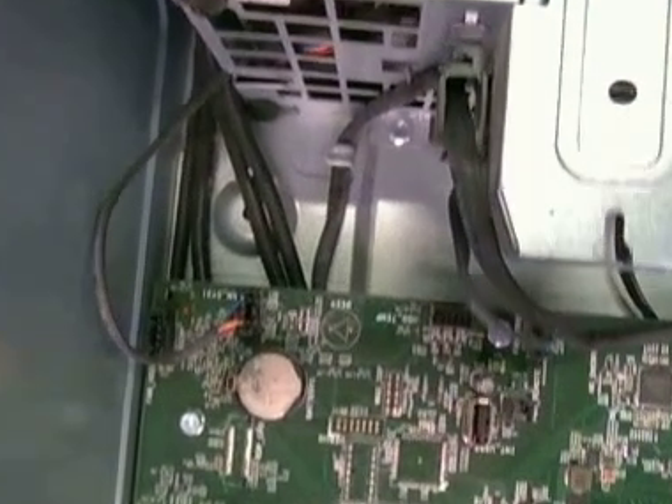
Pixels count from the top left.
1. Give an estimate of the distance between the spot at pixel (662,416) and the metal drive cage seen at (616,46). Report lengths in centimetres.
12.8 centimetres.
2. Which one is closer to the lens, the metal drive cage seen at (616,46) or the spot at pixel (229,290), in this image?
The metal drive cage seen at (616,46).
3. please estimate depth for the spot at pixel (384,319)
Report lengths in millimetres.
222 millimetres.
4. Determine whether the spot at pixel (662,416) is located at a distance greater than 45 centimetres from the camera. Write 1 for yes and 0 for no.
0
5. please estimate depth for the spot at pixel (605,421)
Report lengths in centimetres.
21.5 centimetres.
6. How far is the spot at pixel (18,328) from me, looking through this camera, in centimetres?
15.2 centimetres.
